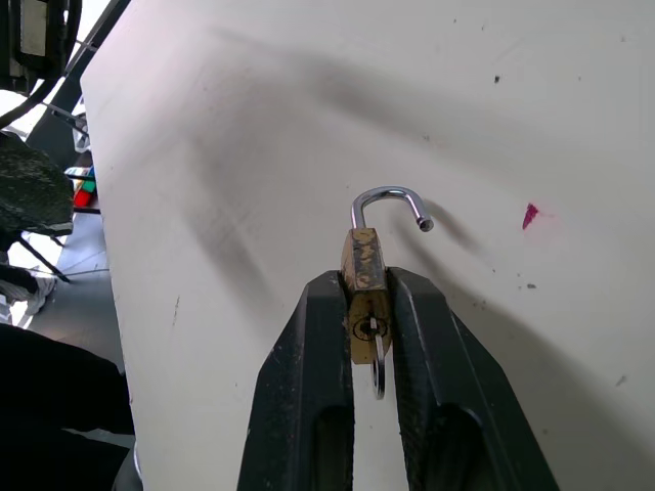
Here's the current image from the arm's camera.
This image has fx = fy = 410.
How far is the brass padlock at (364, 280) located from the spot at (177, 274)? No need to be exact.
0.14 m.

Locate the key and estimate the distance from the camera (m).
(378, 364), 0.10 m

